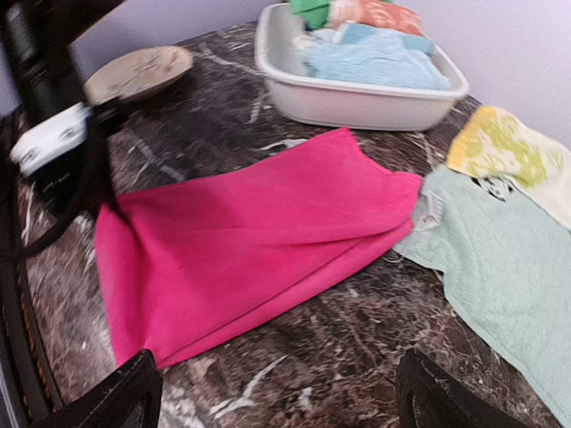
Query: hey, is the gripper to the right of the pale blue cloth at (502, 253) right now? Answer yes or no.
Result: no
Query: Across the image, toward the pink cloth at (220, 253), which way does the pale blue cloth at (502, 253) need to go? Left or right?
Result: left
